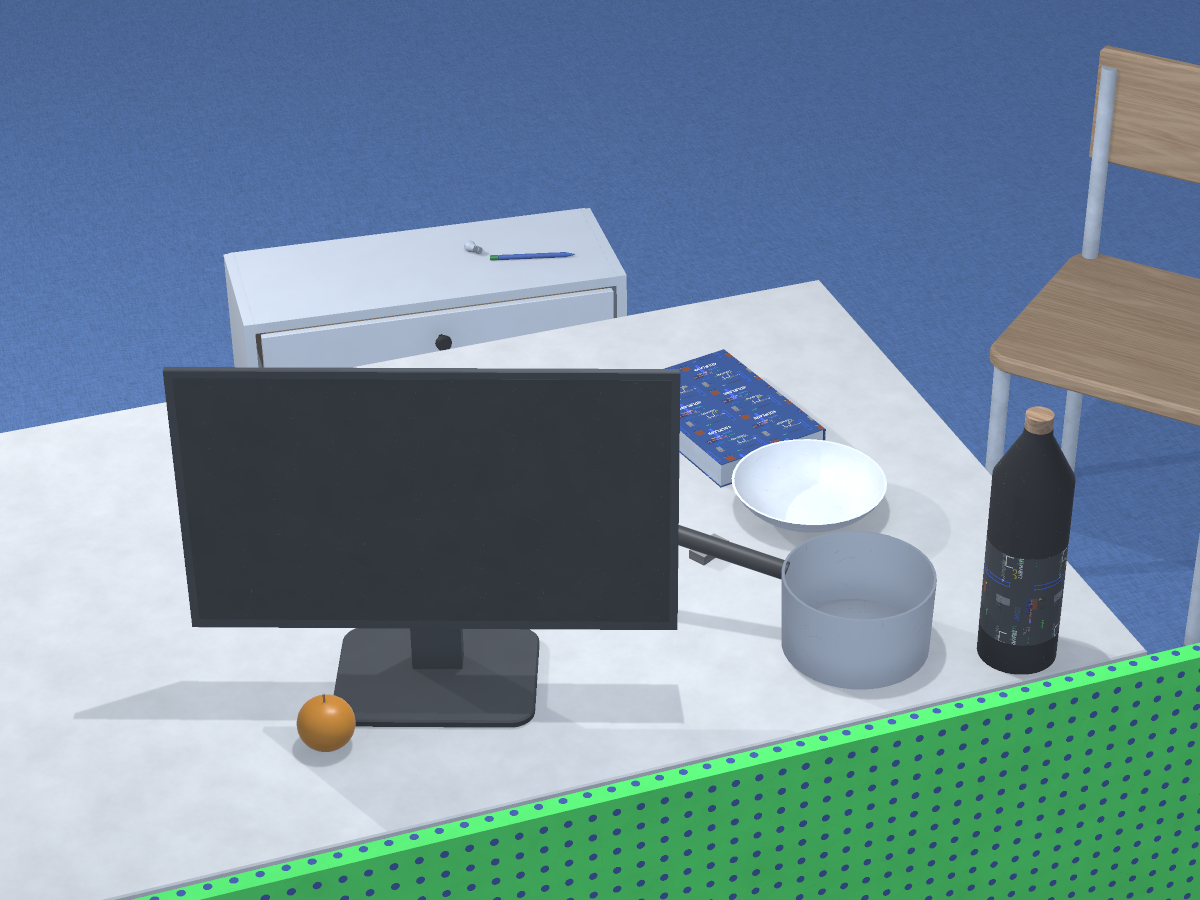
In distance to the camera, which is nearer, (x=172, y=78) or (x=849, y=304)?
(x=849, y=304)

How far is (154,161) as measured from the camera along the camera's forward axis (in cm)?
592.3

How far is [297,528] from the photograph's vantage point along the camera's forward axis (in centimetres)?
274.7

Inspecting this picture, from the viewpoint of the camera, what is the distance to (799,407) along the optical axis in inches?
130.91

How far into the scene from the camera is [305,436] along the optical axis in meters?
2.684

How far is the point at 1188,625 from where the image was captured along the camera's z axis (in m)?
4.352

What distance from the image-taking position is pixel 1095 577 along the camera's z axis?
454.2 centimetres

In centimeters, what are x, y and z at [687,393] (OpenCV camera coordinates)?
(11.1, -7.2, 329.2)

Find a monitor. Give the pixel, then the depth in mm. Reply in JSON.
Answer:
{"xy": [429, 519], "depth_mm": 2737}

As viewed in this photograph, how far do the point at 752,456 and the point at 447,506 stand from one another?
557 mm

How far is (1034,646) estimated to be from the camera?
9.312 feet

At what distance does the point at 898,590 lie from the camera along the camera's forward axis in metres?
2.941

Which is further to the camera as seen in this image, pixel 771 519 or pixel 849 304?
pixel 849 304

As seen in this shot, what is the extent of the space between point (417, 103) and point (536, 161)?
423mm

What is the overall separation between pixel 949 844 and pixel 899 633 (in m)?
0.388

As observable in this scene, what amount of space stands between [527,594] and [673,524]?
0.593 feet

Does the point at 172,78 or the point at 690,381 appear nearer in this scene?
the point at 690,381

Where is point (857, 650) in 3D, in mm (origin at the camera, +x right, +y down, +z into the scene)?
(278, 217, 2807)

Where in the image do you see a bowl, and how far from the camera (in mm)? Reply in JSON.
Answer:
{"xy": [809, 484], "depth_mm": 3169}
